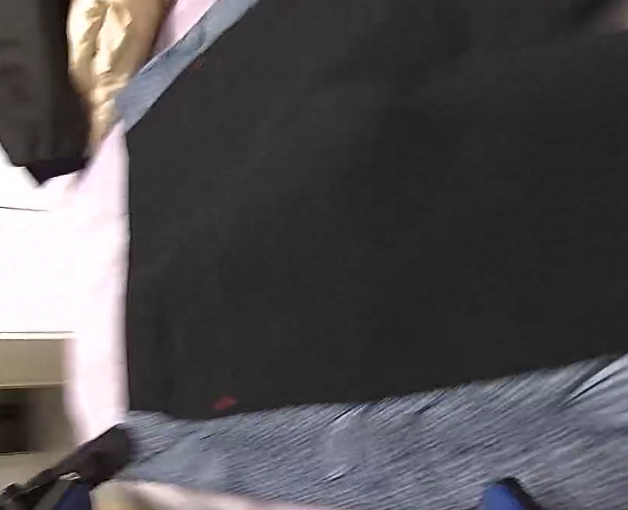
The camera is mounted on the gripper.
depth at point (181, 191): 34.7 cm
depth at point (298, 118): 26.0 cm
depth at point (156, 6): 42.9 cm
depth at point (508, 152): 13.7 cm
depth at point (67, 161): 49.2 cm
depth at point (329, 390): 20.0 cm
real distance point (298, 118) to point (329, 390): 14.9 cm
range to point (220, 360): 27.0 cm
